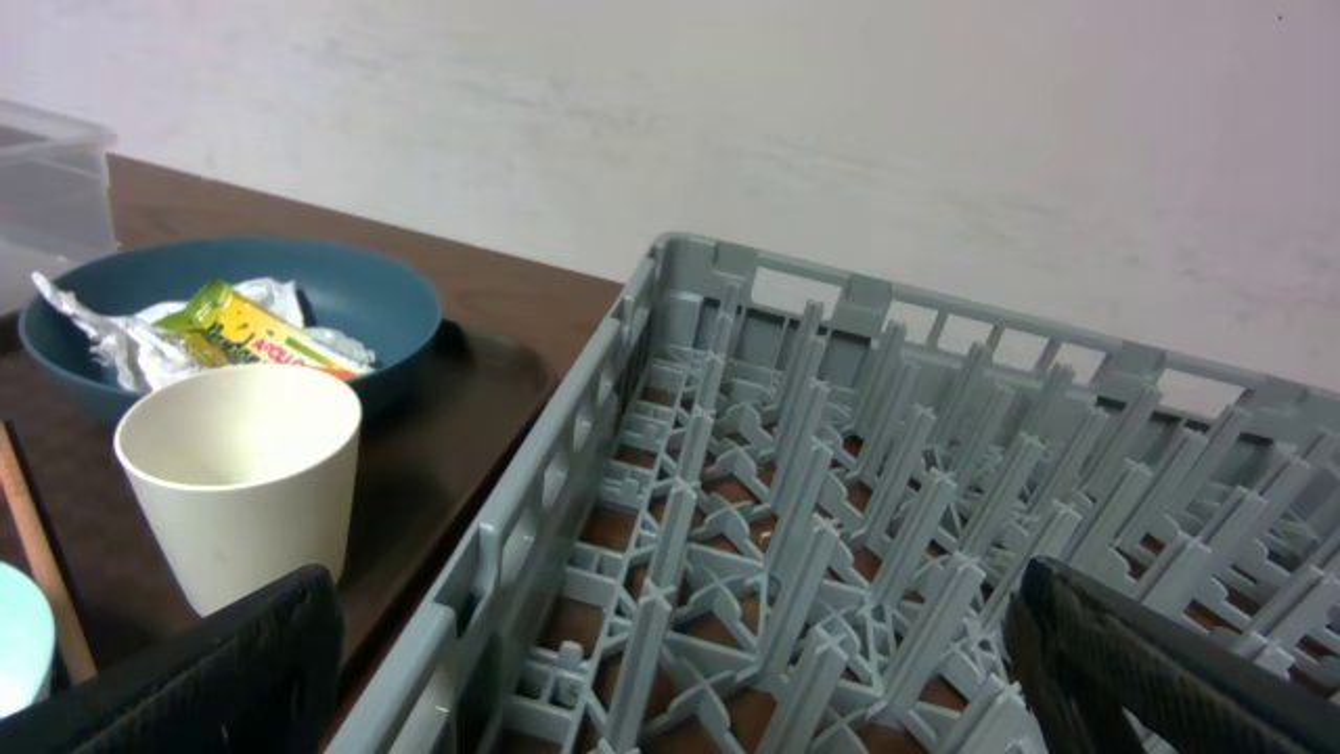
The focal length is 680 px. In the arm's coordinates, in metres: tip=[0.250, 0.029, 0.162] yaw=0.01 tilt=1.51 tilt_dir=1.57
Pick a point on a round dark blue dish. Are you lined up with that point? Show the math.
Round dark blue dish: pixel (369, 300)
Going straight down, the gripper lands: below the image
Gap right in the image ≈ -0.184 m
Gap up in the image ≈ 0.360 m
Image right, in the arm's axes = (cos(yaw), sin(yaw)) = (cos(0.01), sin(0.01)) = (1.000, 0.010)
Image up, in the arm's axes = (-sin(yaw), cos(yaw)) = (-0.010, 1.000)
Move = gap right · image right + gap up · image up = -0.184 · (1.000, 0.010) + 0.360 · (-0.010, 1.000) = (-0.188, 0.358) m
Target = tip + move = (0.250, 0.029) + (-0.188, 0.358) = (0.062, 0.387) m
Distance to move = √((-0.188)² + 0.358²) = 0.404 m
Lined up (within 0.02 m)? 0.404 ≥ 0.02, so no
